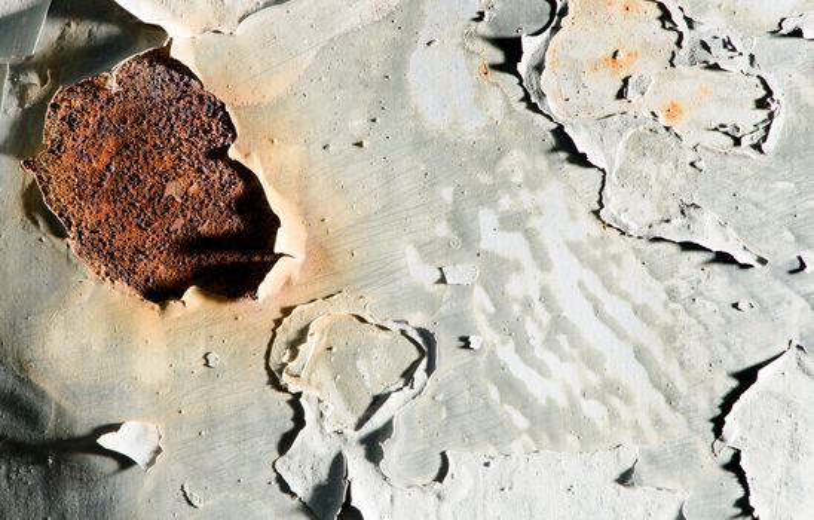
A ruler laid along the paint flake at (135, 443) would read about 0.6 inches.
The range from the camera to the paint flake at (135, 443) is 13.3 inches.
